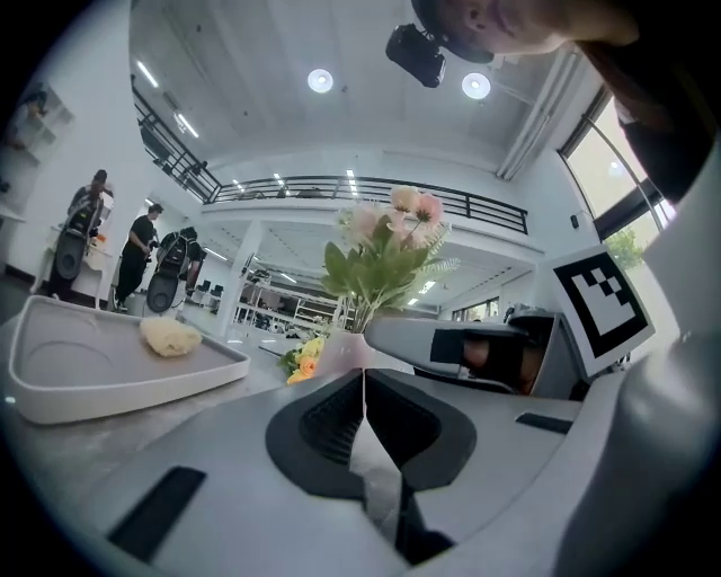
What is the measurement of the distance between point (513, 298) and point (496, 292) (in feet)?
2.276

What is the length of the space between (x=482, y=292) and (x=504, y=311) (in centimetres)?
111.1

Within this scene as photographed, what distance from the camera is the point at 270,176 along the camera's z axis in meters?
5.263

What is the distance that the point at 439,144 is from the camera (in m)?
2.845

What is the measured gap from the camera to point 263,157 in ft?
12.845

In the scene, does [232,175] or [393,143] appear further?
[232,175]

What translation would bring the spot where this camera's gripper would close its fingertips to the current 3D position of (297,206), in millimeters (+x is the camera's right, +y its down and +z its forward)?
(-1071, -1402, 2465)

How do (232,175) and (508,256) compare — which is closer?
(508,256)

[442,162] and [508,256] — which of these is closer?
[508,256]

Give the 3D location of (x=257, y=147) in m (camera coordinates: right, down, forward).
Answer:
(-3.191, -4.305, 3.819)

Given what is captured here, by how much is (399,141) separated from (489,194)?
228.4 cm

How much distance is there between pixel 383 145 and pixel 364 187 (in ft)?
4.613

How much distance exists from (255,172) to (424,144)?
592.0cm

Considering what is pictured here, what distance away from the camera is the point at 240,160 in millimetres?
4053

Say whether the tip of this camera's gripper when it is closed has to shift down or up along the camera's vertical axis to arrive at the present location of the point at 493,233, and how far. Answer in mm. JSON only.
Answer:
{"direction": "up", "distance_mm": 860}

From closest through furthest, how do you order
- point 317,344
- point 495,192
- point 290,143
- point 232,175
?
point 317,344 → point 495,192 → point 290,143 → point 232,175

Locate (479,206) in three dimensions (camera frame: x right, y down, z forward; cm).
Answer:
(211.1, -146.6, 254.9)

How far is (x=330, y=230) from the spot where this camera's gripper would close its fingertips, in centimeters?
292.2

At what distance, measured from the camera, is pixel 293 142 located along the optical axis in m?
3.626

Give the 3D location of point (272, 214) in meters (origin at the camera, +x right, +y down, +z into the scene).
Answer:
(-1.615, -1.318, 2.717)

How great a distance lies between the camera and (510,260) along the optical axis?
7.179ft

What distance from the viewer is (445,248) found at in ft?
8.261

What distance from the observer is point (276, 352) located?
41.1 centimetres

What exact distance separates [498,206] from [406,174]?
2052 millimetres

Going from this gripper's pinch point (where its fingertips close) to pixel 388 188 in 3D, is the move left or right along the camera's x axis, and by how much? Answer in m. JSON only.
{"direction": "right", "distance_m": 0.474}

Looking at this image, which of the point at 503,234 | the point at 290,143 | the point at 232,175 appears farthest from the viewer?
the point at 232,175

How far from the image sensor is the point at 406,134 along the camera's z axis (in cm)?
294.7
